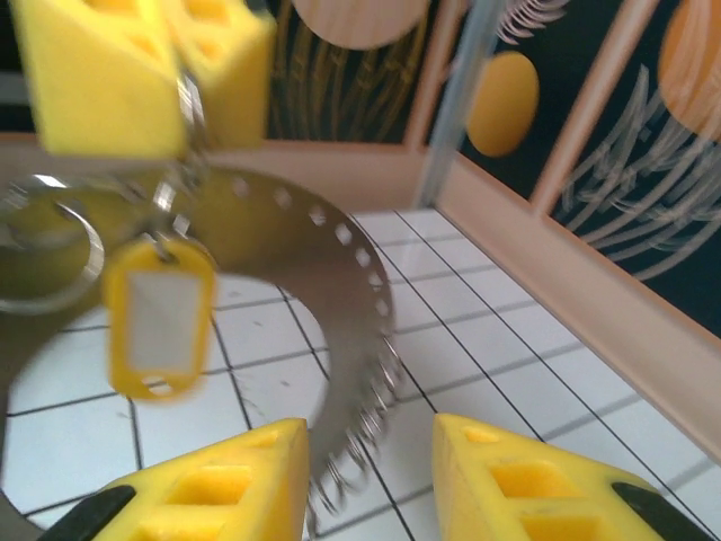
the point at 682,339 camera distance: 58.1 cm
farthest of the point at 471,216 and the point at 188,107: The point at 471,216
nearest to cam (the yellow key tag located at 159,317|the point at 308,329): The yellow key tag located at 159,317
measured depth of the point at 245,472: 7.0 cm
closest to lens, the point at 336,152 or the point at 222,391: The point at 222,391
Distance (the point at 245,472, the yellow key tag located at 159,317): 4.1 cm
